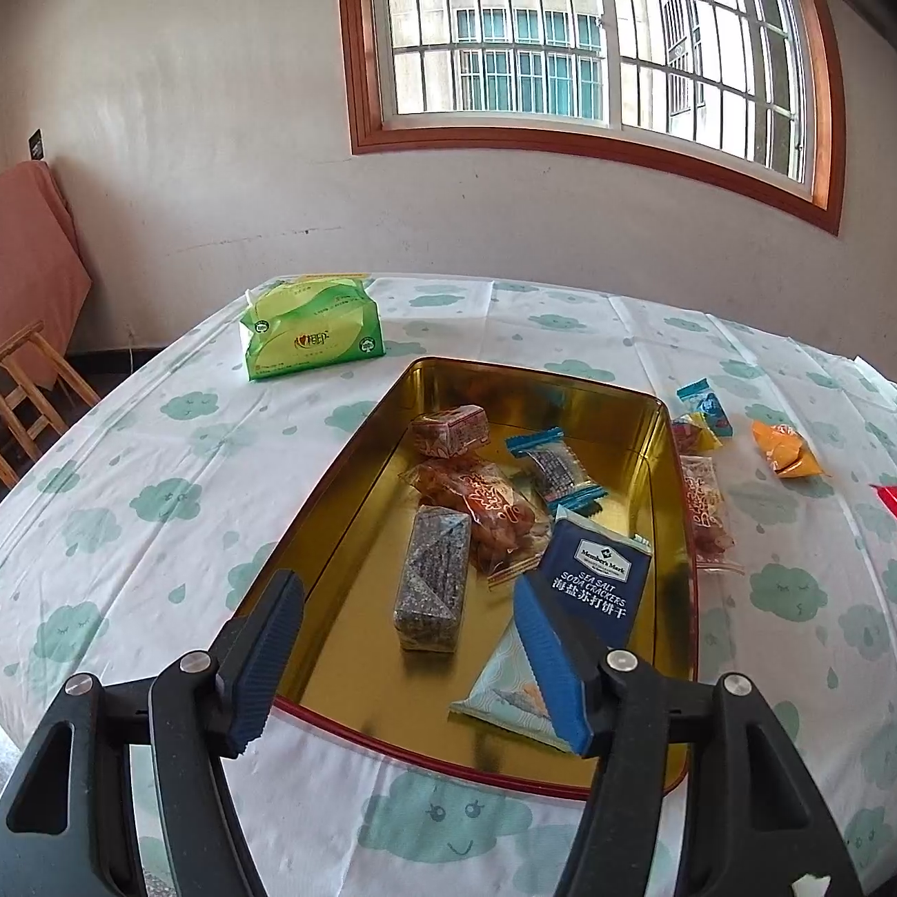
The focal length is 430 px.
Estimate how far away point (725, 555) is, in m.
0.205
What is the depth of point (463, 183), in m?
1.008
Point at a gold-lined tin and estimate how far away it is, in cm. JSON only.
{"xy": [344, 456], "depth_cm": 22.0}
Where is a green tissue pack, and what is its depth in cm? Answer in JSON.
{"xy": [313, 332], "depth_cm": 36.9}
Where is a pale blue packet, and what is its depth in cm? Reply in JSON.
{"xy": [503, 691], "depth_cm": 15.0}
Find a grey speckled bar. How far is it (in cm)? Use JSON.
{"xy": [434, 580], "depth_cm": 17.2}
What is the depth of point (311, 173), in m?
1.085
